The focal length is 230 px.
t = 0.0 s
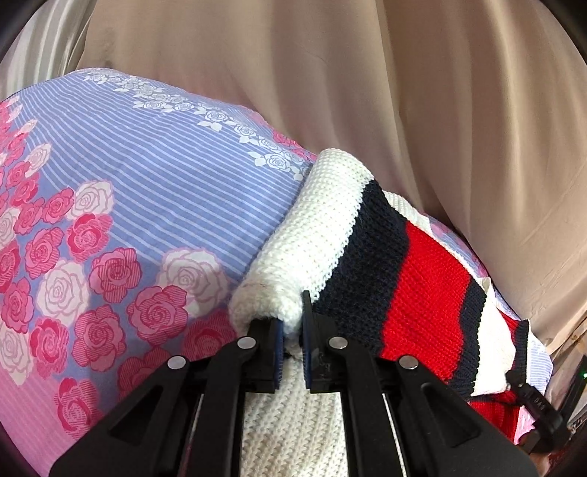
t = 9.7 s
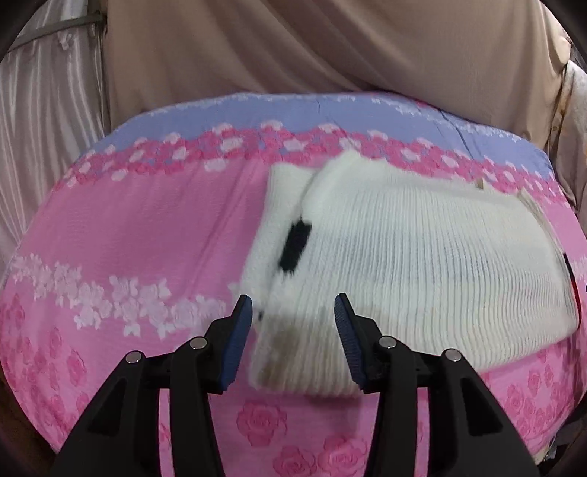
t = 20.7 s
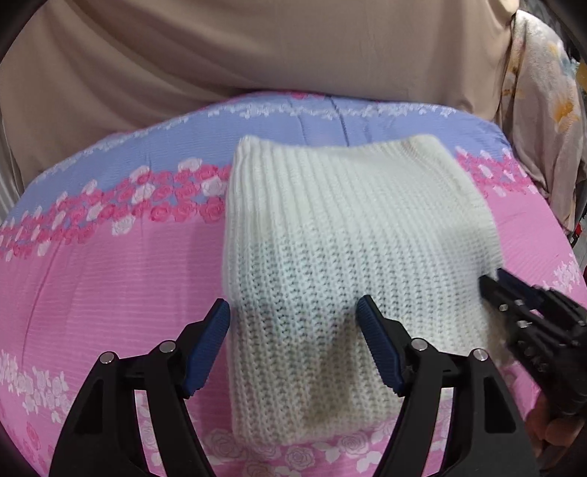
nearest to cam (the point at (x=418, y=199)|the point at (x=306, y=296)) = The point at (x=306, y=296)
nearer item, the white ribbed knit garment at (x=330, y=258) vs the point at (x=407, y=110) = The white ribbed knit garment at (x=330, y=258)
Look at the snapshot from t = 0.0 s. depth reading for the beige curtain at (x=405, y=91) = 211 millimetres
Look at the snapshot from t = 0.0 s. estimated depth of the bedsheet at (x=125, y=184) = 144 millimetres
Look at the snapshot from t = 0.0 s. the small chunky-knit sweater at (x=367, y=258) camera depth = 155 millimetres
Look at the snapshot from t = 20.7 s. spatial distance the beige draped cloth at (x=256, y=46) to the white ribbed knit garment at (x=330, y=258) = 424 millimetres
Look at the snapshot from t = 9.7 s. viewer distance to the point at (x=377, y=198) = 206 millimetres
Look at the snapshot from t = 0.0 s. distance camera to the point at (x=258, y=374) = 66 millimetres
